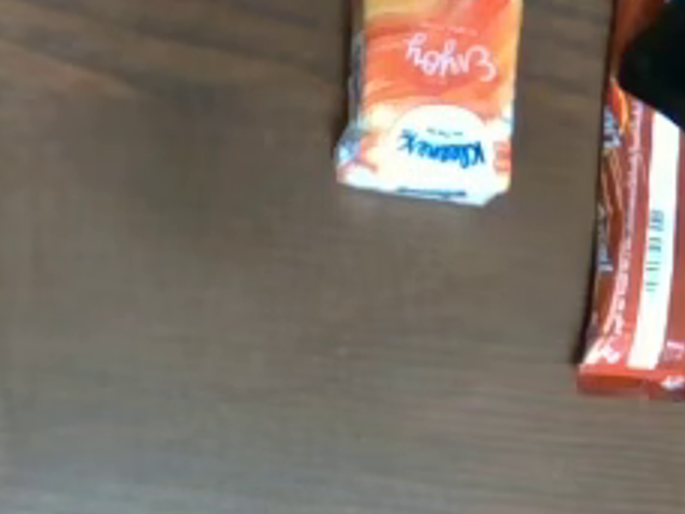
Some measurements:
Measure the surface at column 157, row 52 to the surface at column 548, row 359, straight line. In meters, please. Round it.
Best guess: 0.17 meters.

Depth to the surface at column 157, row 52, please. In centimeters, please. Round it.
About 34 centimeters.

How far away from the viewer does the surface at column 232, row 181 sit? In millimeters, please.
The depth is 338 millimeters.

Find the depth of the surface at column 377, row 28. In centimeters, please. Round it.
Roughly 32 centimeters from the viewpoint.

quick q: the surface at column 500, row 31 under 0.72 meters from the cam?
Yes.

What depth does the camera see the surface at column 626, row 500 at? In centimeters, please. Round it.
Somewhere near 35 centimeters.

